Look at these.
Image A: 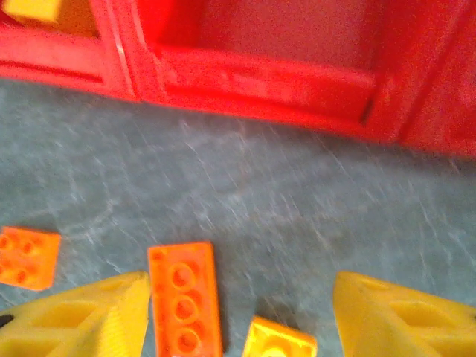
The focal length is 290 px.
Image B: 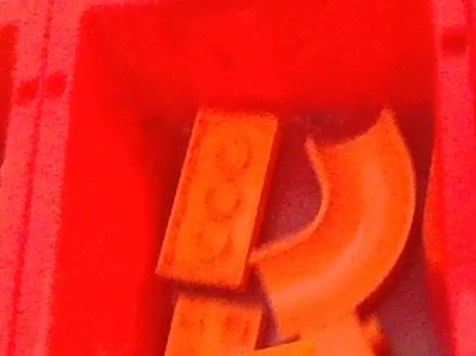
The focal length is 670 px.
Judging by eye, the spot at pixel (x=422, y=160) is 23.9 cm from the camera.
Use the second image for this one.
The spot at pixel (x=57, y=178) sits 19.0 cm from the camera.
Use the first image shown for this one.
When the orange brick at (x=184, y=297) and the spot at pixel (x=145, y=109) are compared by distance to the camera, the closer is the orange brick at (x=184, y=297).
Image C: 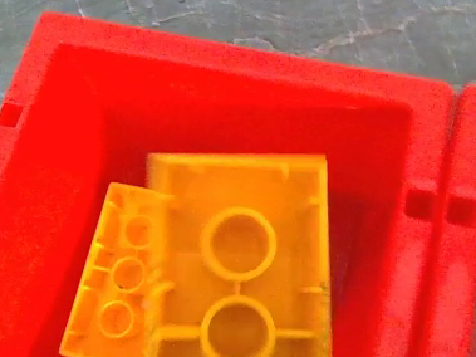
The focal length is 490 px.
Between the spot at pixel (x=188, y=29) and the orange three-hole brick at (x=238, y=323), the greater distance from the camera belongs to the spot at pixel (x=188, y=29).
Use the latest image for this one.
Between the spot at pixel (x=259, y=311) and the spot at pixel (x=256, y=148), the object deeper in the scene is the spot at pixel (x=256, y=148).
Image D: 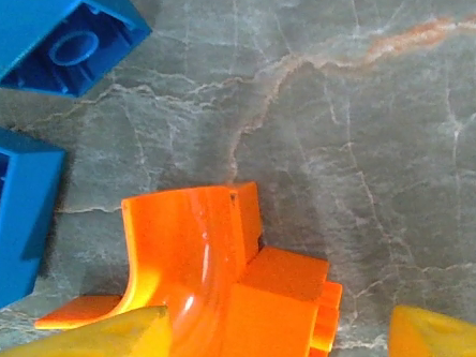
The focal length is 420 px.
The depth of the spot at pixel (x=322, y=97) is 11.2 cm.
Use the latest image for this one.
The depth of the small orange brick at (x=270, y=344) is 8.8 cm.
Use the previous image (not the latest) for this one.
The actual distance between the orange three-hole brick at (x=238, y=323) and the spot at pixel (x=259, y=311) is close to 0.5 cm.
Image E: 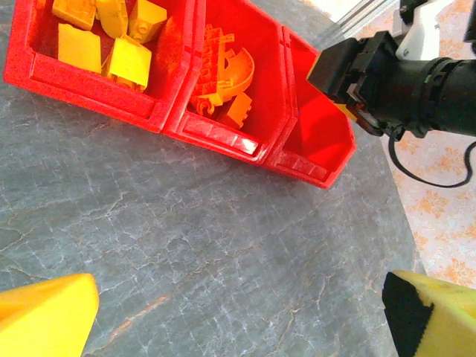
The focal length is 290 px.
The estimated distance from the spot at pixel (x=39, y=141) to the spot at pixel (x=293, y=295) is 30.0 cm.
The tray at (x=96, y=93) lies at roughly 23.2 cm from the camera.
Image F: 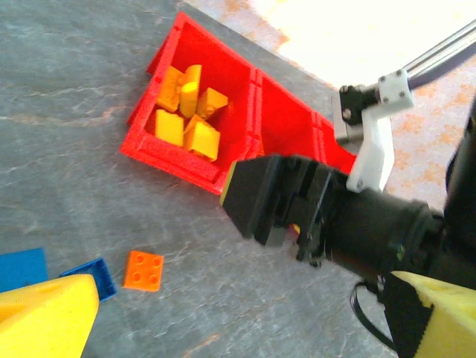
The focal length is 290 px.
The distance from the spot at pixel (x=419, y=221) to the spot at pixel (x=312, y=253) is 6.1 cm.
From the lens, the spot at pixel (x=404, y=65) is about 75.1 cm away.
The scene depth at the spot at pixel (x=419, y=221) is 15.8 cm.
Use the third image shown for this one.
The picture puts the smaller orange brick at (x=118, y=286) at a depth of 16.9 cm.
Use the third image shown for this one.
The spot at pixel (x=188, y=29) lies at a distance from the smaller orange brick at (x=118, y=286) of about 12.8 cm.
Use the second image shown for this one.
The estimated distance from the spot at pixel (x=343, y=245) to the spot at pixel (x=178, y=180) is 7.5 cm.
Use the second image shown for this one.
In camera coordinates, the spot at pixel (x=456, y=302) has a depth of 14.7 cm.
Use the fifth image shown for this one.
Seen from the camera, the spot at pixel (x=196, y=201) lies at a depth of 30.1 cm.
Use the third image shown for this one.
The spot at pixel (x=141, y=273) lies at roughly 17.0 cm from the camera.
